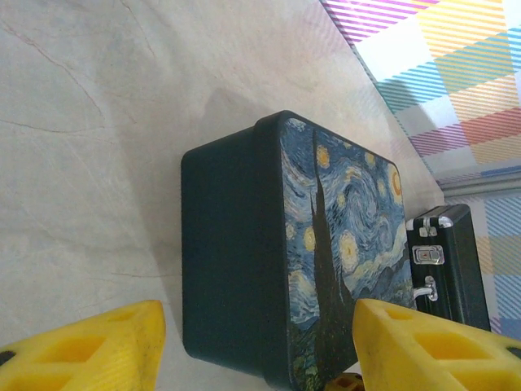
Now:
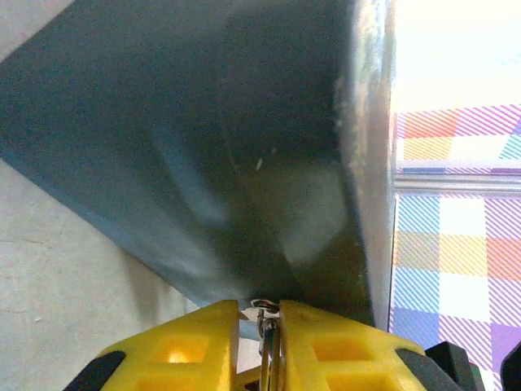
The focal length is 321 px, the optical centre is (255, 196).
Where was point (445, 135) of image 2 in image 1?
[514, 134]
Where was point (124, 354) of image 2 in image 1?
on the gripper
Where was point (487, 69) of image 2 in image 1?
out of view
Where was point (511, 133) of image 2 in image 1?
out of view
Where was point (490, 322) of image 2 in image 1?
out of view
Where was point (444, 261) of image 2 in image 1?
out of view
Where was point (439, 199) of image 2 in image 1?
out of view
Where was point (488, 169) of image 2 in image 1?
out of view
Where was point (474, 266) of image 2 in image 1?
out of view
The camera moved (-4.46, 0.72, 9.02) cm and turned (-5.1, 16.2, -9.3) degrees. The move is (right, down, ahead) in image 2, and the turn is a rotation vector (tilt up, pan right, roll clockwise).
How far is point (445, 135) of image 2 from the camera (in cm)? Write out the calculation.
In image 1: (514, 134)
Lens distortion: small
Corrected for the turn = (514, 134) rotated by (5.1, -16.2, 9.3) degrees = (399, 146)
Disparity in x = 399 - 445 = -46 px
Pixels from centre = 399 - 255 = 144 px
Depth = (focal length * move right - pixels from centre * move ahead) / disparity = (321 * (-4.46) - 144 * 9.02) / (-46) = (-1431.66 - 1298.88) / (-46) = -2730.54 / (-46) = 59.4 cm
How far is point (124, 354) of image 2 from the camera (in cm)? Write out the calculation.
In image 1: it moves with the camera, so can't triangulate
Depth by eye ≈ 6.2 cm
